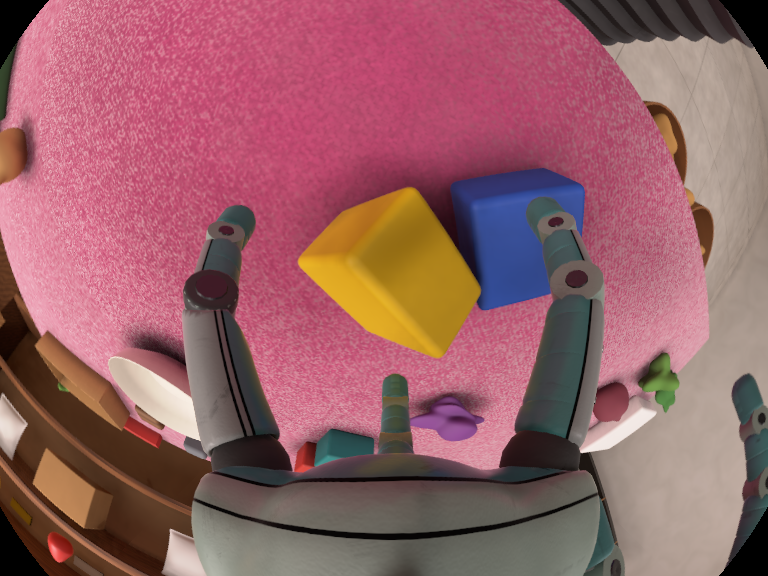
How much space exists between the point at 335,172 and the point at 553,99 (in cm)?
19.1

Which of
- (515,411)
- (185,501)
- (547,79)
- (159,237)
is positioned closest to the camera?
(547,79)

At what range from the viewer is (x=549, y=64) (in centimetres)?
12.9

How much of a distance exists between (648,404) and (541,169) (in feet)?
2.97

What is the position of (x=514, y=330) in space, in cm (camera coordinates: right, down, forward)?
(15.6, 5.1, 29.0)

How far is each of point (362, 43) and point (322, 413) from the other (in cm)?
47.2

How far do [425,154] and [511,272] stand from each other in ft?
0.35

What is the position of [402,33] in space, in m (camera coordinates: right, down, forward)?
(0.013, -0.180, 0.127)

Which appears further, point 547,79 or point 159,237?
point 159,237

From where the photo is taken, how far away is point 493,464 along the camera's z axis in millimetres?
627

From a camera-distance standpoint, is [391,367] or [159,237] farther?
[391,367]

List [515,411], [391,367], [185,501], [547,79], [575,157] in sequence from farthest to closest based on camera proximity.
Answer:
[185,501], [515,411], [391,367], [575,157], [547,79]

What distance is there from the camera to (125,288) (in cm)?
25.1

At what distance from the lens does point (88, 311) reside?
0.28 meters

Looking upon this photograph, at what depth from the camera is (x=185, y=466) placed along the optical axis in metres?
1.24

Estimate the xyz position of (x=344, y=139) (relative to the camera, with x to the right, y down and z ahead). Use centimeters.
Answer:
(-2.9, -11.0, 17.5)

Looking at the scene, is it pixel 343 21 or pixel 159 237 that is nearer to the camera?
pixel 343 21

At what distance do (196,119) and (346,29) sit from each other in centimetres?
14.0

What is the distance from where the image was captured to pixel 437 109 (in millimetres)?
162

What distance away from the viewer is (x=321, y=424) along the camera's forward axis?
424 millimetres

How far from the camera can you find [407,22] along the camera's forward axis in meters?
0.12

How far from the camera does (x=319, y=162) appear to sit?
185 mm

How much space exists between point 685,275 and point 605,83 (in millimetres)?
375
